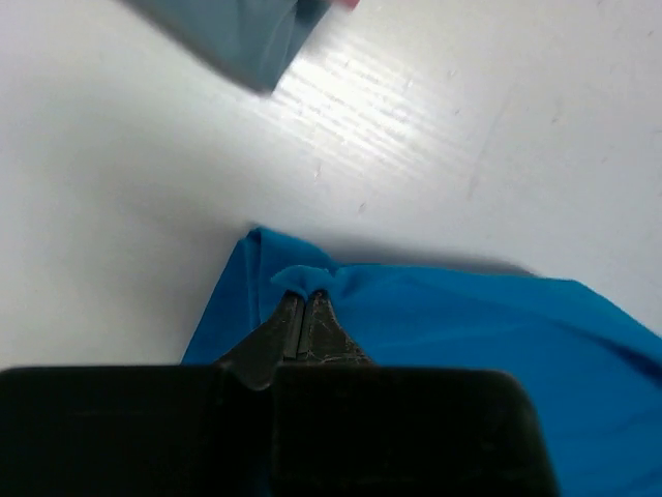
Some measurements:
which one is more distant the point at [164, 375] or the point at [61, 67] point at [61, 67]
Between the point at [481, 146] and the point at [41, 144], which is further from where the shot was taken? point at [481, 146]
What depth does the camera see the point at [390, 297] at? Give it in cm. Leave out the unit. 22.1
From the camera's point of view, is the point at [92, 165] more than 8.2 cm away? yep
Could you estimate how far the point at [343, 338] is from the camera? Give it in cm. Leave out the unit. 9.6
